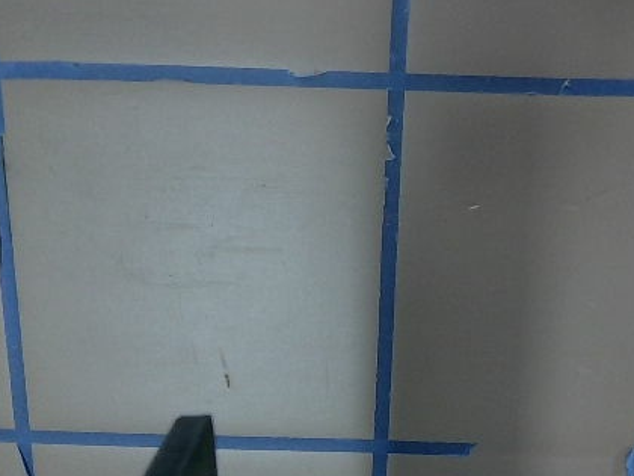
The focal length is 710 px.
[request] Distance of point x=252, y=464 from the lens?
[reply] Close to 47.3cm.
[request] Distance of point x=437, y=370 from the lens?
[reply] Close to 45.0cm.
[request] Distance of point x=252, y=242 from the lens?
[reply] Close to 43.8cm.
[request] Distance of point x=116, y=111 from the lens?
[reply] Close to 42.8cm.
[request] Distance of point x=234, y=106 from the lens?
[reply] Close to 42.2cm.
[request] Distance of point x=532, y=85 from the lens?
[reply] Close to 40.8cm.
